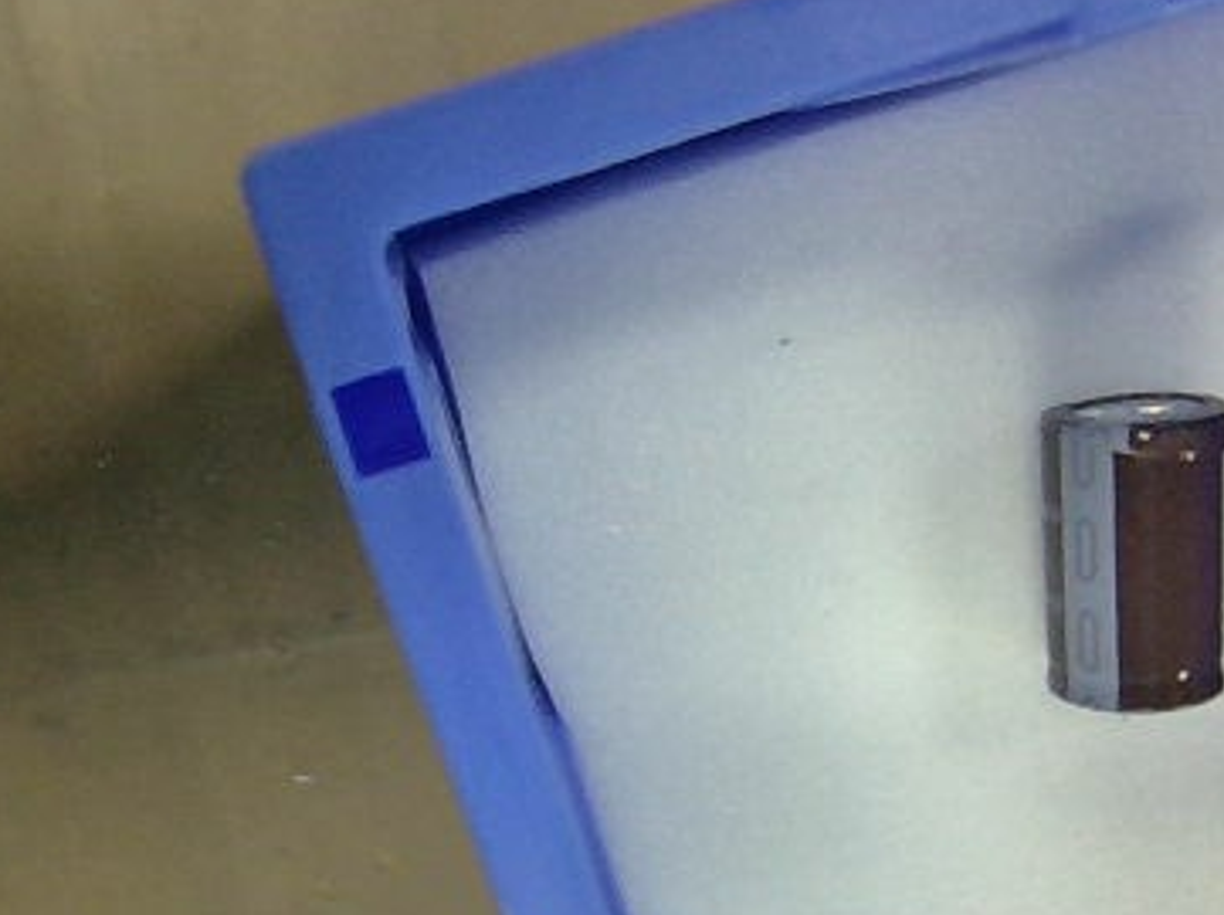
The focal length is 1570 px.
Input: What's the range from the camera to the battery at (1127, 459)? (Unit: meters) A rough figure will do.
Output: 0.26 m
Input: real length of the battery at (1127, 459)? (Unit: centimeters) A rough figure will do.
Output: 6 cm
